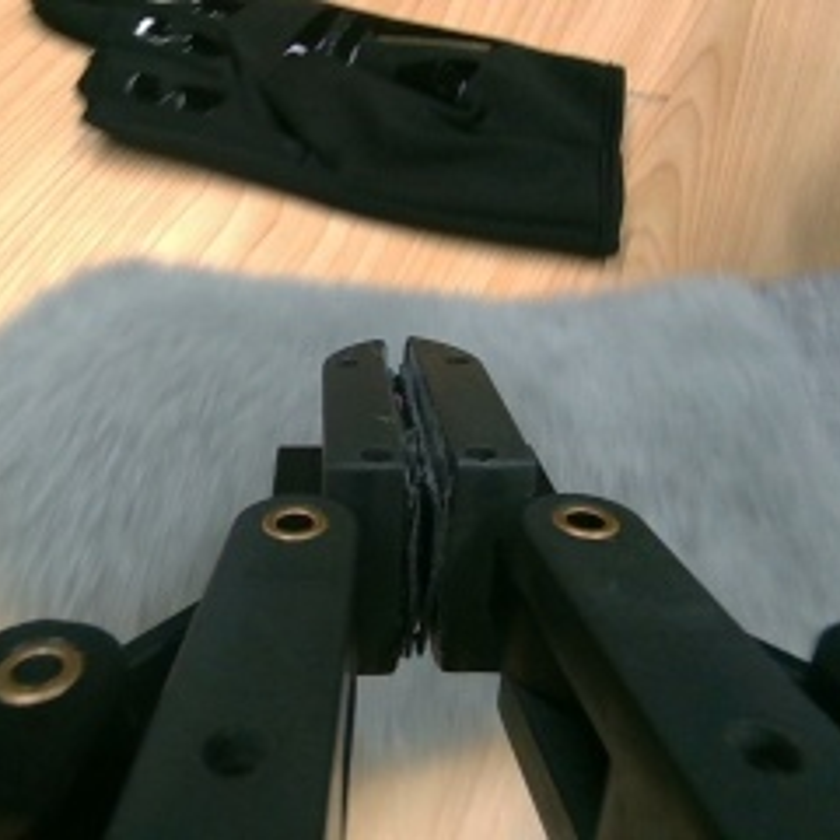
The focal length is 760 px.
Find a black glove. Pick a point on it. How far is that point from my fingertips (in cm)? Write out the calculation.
Where the fingertips would meet: at (411, 433), depth ≈ 11.2 cm
Black glove: at (442, 131), depth ≈ 25.3 cm
Forward = object depth − fingertip depth = 25.3 − 11.2 = 14.1 cm
Right of the fingertips ≈ 2.3 cm
Down from the fingertips ≈ -9.9 cm
Distance = √(forward² + right² + down²) = √(14.1² + 2.3² + (-9.9)²) = 17.4 cm
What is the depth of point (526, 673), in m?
0.078
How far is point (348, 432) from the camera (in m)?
0.089
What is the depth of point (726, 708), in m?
0.052
